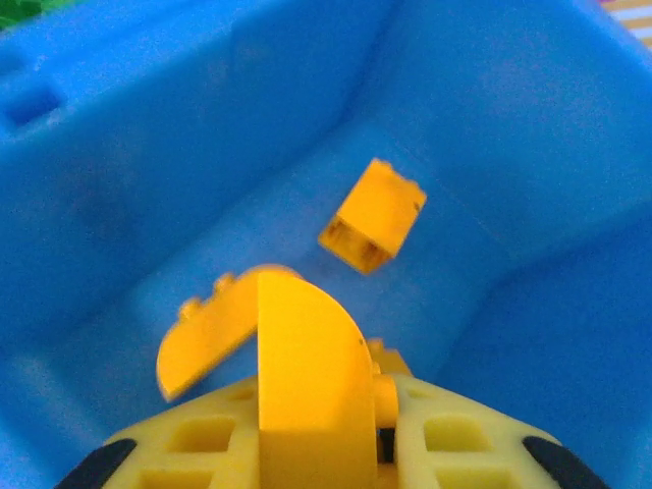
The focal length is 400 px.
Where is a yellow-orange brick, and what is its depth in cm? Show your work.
Location: (371, 216)
Opposite edges: (345, 262), (404, 179)
Apparent size = √((404 − 345)² + (262 − 179)²) = 102 px
Physical size ≈ 4.9 cm
Depth = focal length × physical size / apparent size = 400 × 4.9 / 102 = 19.2 cm
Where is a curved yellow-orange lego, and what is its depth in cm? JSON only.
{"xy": [306, 378], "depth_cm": 6.8}
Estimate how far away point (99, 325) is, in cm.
16.1
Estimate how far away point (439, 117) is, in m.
0.20
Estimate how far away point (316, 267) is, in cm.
19.6
